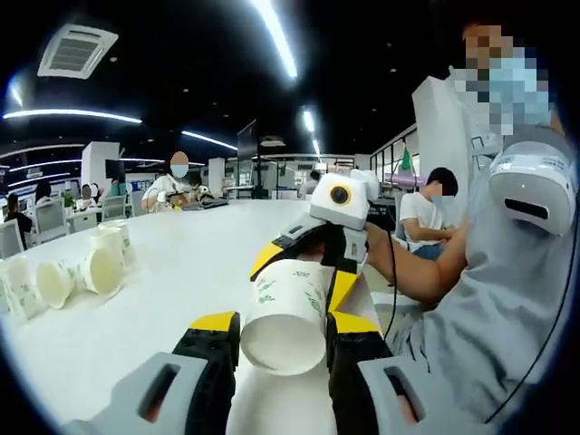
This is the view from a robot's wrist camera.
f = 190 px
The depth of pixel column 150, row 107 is 251.6 centimetres.
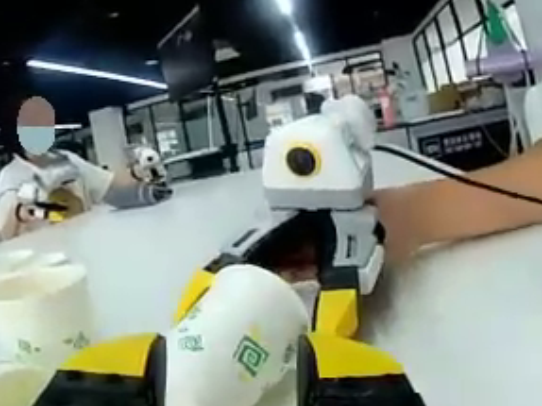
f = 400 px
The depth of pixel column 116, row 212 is 117.5 centimetres.
